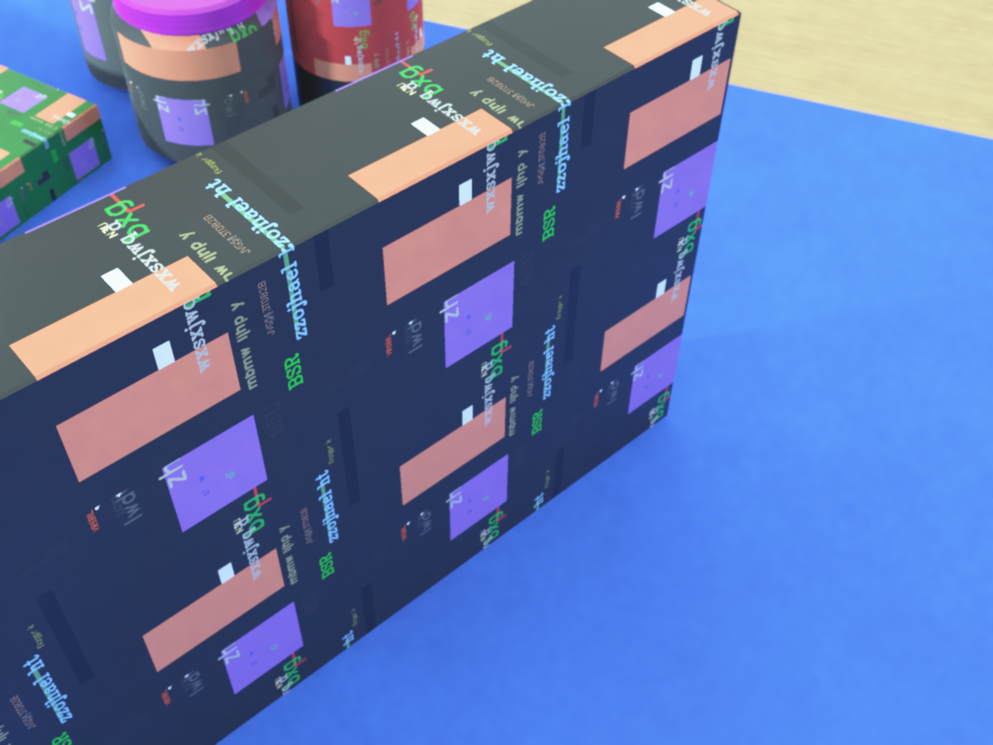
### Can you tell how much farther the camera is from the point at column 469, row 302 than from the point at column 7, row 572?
~7.3 centimetres

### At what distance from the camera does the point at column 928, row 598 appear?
~47.5 centimetres

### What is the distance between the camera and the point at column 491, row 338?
~39.7 centimetres

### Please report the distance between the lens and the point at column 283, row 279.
~31.0 centimetres

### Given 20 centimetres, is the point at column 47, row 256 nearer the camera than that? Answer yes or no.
no

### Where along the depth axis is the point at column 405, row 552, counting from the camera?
~44.3 centimetres

